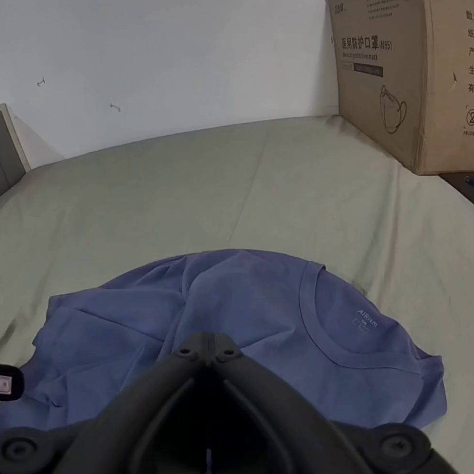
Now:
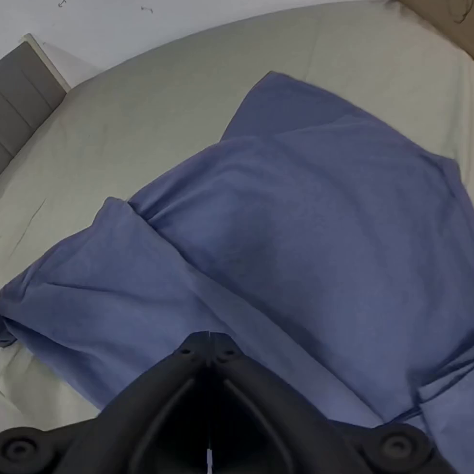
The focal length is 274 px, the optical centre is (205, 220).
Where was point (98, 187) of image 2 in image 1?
[50, 275]
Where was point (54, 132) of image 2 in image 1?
[9, 209]
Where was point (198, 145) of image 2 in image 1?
[147, 248]
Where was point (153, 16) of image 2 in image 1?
[119, 115]
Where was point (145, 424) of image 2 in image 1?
on the gripper
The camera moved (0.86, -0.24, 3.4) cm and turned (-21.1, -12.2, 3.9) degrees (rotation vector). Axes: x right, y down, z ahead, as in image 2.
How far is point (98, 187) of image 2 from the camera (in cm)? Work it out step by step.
Match in image 1: (50, 275)
Lens distortion: too large to triangulate
Depth ≈ 45.8 cm
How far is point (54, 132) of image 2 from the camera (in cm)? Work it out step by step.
Match in image 1: (9, 209)
Lens distortion: too large to triangulate
Depth ≈ 79.6 cm
